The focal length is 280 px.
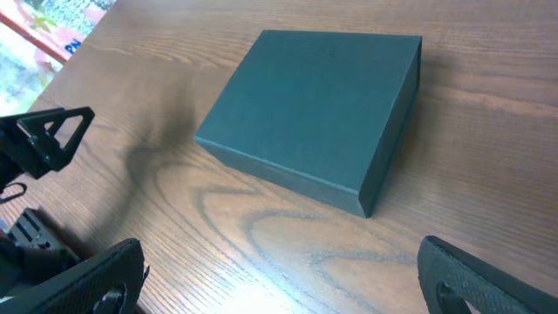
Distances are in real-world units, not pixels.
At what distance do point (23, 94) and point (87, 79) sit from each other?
1.957 feet

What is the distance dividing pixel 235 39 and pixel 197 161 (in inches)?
9.93

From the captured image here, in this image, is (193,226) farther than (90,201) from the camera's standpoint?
No

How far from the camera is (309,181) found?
26.0 cm

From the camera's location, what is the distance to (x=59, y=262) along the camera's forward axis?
408mm

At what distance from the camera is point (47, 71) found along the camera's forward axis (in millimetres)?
1028

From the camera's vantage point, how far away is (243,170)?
371mm

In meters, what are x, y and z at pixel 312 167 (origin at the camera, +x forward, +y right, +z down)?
(0.256, 0.033, 0.010)

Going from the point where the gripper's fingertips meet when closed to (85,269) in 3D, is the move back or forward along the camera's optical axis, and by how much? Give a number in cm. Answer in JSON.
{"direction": "back", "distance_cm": 2.5}

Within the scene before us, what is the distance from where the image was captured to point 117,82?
0.638 metres

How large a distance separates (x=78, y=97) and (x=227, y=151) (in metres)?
0.588

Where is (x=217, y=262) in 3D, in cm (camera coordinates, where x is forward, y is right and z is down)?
(35.1, -7.3, 13.2)

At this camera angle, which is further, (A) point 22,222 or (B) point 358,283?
(A) point 22,222

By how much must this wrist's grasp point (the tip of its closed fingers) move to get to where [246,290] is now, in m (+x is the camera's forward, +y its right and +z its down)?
(0.226, -0.034, 0.119)

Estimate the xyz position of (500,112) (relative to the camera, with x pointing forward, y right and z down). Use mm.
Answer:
(298, 238, -45)

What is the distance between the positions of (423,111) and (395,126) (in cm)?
7.7

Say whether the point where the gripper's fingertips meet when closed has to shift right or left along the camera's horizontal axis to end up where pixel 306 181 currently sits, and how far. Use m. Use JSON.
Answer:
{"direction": "right", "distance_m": 0.028}

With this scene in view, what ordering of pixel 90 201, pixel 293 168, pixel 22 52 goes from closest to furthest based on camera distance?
pixel 293 168, pixel 90 201, pixel 22 52

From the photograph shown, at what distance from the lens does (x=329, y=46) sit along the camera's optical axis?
31.6 cm

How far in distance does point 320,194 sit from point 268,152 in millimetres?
68

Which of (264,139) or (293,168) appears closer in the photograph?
(293,168)

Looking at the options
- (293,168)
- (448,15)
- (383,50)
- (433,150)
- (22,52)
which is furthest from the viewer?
(22,52)

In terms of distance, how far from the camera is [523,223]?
0.251 meters

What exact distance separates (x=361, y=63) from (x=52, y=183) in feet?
2.060

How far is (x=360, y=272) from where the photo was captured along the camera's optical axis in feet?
0.934

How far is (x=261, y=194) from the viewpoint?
368 mm

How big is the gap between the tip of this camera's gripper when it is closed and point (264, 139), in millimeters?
202
